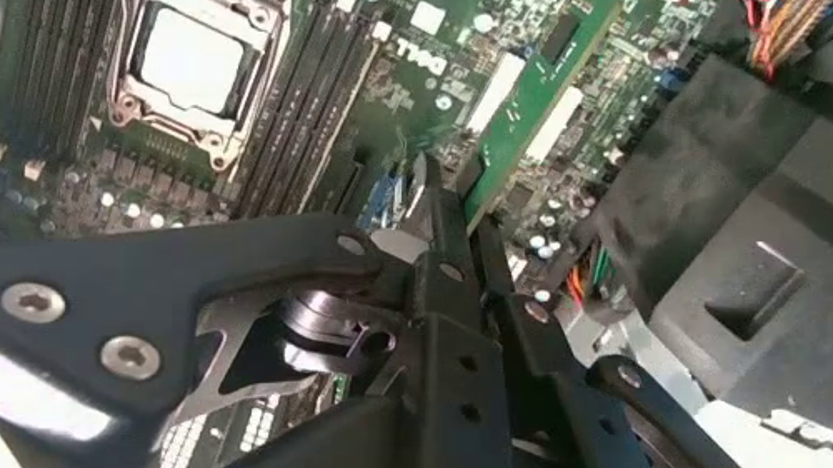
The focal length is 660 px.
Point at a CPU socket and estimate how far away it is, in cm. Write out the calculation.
Location: (202, 44)
Edges: (120, 17), (269, 84)
Apparent size = √((269 − 120)² + (84 − 17)²) = 163 px
Physical size ≈ 7.6 cm
Depth = focal length × physical size / apparent size = 660 × 7.6 / 163 = 30.8 cm
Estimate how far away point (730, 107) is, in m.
0.267
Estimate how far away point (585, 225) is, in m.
0.355
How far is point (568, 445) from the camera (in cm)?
9.2
